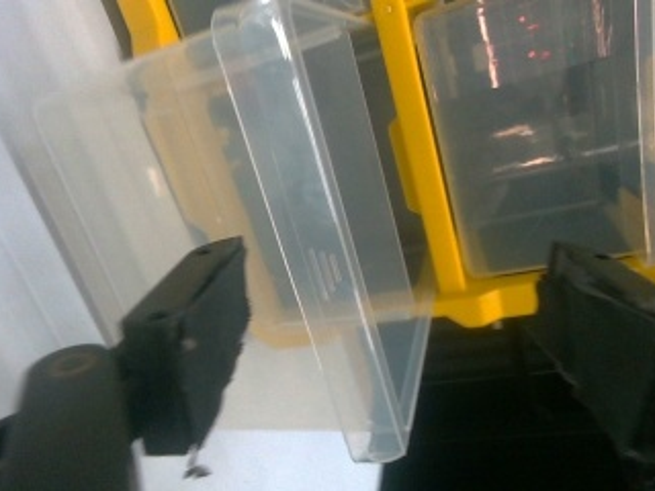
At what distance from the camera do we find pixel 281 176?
96mm

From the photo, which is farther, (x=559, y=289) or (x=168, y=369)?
(x=559, y=289)

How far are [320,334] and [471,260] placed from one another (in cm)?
11.3

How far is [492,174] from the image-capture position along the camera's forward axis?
0.181 m

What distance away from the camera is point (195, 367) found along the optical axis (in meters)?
0.075

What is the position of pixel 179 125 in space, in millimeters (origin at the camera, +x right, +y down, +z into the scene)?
(-64, -52, 196)

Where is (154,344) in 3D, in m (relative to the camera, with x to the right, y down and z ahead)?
(-0.026, 0.015, 0.069)

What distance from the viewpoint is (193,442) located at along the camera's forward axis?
0.075 metres

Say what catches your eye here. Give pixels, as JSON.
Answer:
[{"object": "clear plastic drawer", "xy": [326, 224]}]

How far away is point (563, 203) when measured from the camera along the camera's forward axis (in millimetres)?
177

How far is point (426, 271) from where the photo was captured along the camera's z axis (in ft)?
0.665

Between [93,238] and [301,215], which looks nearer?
[301,215]

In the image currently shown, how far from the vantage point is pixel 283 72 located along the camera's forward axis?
9.0 centimetres

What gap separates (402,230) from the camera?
198 mm

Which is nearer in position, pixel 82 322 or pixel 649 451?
pixel 649 451

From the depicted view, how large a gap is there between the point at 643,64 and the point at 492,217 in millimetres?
75

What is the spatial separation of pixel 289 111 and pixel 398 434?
0.286 ft

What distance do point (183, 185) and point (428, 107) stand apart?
0.114 m
